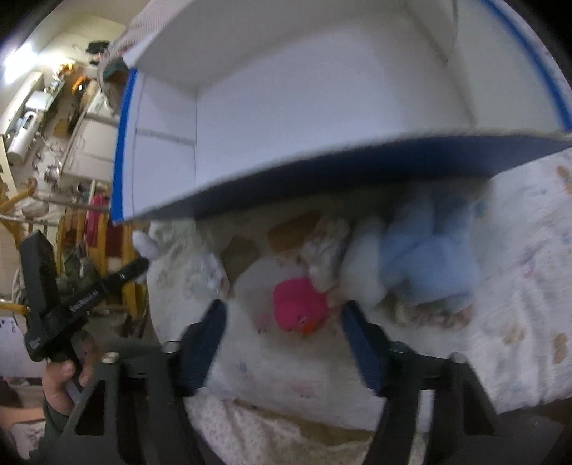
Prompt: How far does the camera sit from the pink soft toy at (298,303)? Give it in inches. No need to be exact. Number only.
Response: 6

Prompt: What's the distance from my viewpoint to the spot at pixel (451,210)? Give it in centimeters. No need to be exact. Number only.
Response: 11

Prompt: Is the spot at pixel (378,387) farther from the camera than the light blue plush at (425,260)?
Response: nope

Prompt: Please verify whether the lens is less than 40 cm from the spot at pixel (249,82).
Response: yep

